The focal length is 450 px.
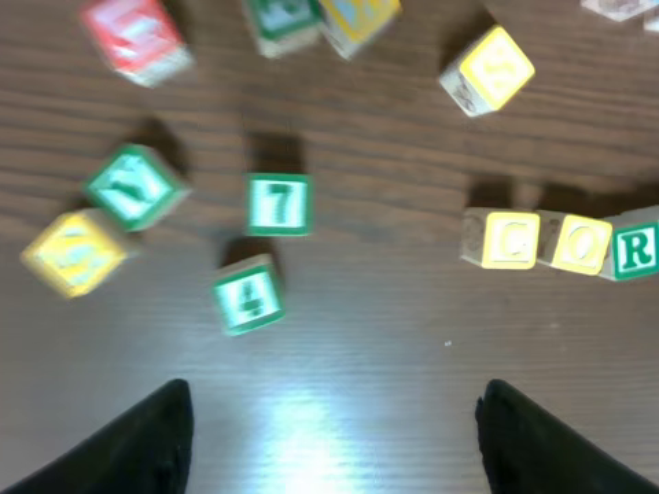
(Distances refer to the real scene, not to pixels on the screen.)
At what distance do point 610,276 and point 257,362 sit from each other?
208mm

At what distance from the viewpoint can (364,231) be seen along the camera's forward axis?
0.256 metres

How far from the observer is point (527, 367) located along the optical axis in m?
0.284

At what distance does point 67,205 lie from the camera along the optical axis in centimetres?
23.2

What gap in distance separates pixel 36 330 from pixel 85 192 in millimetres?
80

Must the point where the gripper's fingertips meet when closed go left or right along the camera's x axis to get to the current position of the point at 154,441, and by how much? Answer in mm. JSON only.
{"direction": "left", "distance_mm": 31}

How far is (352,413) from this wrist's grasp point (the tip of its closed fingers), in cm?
19.1

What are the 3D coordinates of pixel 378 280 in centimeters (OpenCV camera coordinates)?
(2.9, 2.0, 26.2)

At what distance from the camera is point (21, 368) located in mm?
242

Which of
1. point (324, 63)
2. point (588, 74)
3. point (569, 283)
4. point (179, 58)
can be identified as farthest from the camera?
point (569, 283)

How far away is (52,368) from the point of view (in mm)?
245

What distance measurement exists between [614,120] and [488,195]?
3.58 inches

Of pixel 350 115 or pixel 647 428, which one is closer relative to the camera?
pixel 350 115

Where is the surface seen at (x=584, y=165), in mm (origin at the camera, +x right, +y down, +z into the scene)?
(154, -49, 267)

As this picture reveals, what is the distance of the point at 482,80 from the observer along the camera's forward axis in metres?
0.220

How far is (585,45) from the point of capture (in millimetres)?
255

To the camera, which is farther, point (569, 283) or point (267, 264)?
point (569, 283)

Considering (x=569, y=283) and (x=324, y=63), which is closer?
(x=324, y=63)

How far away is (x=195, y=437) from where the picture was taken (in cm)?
26.2

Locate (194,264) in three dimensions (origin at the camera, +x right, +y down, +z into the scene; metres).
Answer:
(-0.074, 0.009, 0.246)

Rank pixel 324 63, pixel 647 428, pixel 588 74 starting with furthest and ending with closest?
pixel 647 428
pixel 588 74
pixel 324 63

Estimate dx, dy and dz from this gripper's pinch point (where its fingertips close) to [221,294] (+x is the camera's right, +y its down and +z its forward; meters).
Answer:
(-0.053, -0.010, 0.125)

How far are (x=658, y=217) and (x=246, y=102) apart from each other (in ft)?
0.776

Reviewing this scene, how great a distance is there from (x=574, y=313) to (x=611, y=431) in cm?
9.4

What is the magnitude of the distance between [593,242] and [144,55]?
24.6 cm

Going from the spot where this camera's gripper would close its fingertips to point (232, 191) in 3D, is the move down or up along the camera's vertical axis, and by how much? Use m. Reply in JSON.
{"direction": "up", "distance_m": 0.064}

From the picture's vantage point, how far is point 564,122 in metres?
0.261
